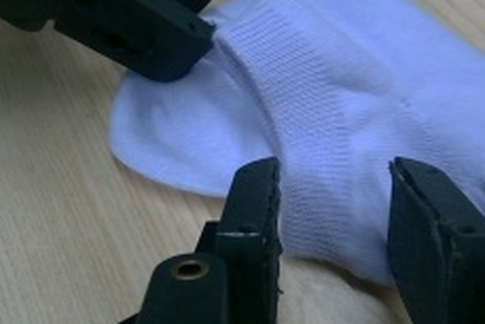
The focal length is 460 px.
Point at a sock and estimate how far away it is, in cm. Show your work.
Position in the image: (337, 85)
Opposite edges: (283, 251), (443, 30)
Size in pixels = sqrt((443 - 283)^2 + (251 - 30)^2) = 273 px
Physical size ≈ 7.6 cm
Depth = focal length * physical size / size in pixels = 460 * 7.6 / 273 = 12.8 cm
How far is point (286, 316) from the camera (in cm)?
11.1
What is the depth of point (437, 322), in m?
0.074
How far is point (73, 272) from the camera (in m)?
0.120
